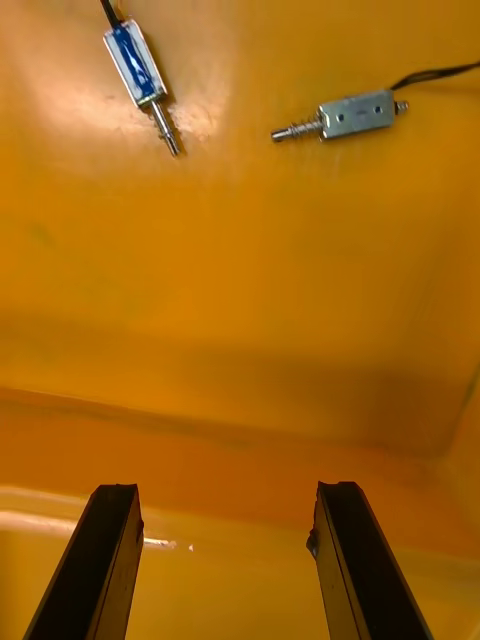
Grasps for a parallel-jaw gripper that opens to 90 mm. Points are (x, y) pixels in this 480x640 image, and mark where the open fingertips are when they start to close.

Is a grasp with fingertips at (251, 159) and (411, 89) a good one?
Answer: Yes

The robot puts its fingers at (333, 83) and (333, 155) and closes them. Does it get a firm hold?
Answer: Yes

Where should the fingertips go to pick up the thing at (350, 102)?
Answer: [[322, 77], [332, 165]]

